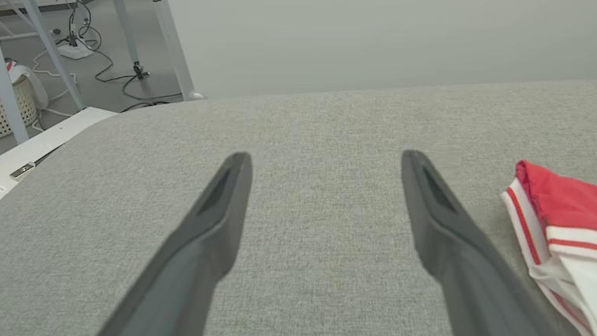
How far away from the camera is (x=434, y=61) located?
0.560m

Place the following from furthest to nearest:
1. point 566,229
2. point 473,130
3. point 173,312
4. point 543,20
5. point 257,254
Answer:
point 543,20 → point 473,130 → point 257,254 → point 566,229 → point 173,312

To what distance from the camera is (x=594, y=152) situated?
26.9 centimetres

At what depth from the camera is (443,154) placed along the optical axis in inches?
11.38

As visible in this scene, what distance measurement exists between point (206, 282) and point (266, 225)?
0.179 meters

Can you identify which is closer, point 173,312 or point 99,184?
point 173,312

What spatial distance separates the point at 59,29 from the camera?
2.086 meters

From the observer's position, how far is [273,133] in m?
0.348

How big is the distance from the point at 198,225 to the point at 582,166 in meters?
0.283

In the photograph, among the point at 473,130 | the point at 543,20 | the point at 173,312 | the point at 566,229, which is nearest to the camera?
the point at 173,312

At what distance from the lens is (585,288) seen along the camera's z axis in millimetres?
170

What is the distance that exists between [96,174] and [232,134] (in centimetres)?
12.6

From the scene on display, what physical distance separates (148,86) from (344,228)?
1343mm

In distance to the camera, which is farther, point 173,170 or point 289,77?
point 289,77

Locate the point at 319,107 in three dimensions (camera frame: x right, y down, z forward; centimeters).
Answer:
(2.1, -6.1, 37.9)

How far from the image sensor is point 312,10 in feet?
1.768

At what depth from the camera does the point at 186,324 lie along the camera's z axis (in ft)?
0.232

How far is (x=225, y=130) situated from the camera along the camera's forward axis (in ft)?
1.205

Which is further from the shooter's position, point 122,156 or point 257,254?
point 122,156

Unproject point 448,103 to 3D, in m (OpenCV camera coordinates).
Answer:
(0.143, -0.062, 0.352)

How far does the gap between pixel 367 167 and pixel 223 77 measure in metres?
0.422

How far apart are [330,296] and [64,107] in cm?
138.9

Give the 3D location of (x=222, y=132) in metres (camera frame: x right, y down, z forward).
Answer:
(-0.074, -0.035, 0.366)
